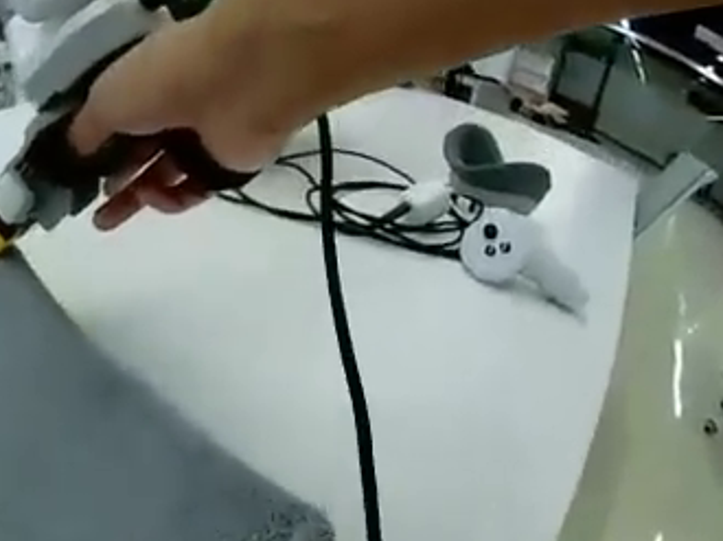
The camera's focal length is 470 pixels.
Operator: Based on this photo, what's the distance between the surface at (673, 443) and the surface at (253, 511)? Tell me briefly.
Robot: Around 79.6 inches, point to point.
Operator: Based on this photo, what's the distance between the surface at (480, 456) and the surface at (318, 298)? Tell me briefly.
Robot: Around 6.7 inches, point to point.
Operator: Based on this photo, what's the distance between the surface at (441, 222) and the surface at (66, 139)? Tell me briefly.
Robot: Around 15.7 inches, point to point.
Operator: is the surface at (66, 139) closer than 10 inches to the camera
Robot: Yes.
